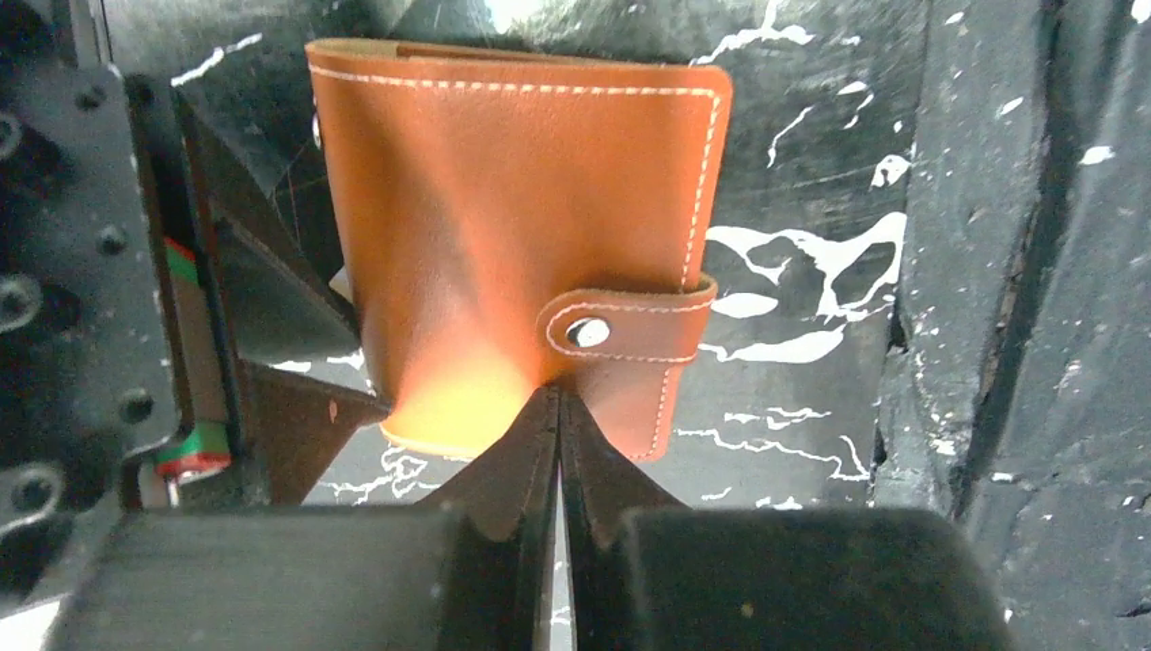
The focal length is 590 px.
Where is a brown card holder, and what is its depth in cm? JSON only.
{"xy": [525, 163], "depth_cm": 11.2}
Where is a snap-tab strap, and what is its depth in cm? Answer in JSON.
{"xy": [601, 324], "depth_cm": 12.6}
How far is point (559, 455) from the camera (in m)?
0.10
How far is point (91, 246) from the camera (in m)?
0.07
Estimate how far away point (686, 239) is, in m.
0.12
